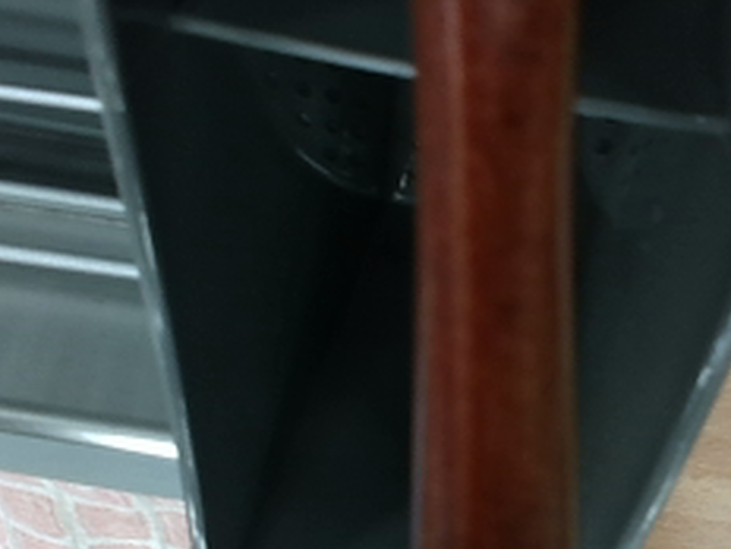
Tell me how far into the scene the open trough seen at (291, 326) sits, measured from the camera. Use m. No need to be exact. Number only. Answer: 0.16
I need to know which is nearer the camera, the point at (137, 503) or the point at (404, 541). Answer: point at (404, 541)
Figure out whether the point at (285, 414) or the point at (634, 320) is nearer the camera. Answer: point at (634, 320)
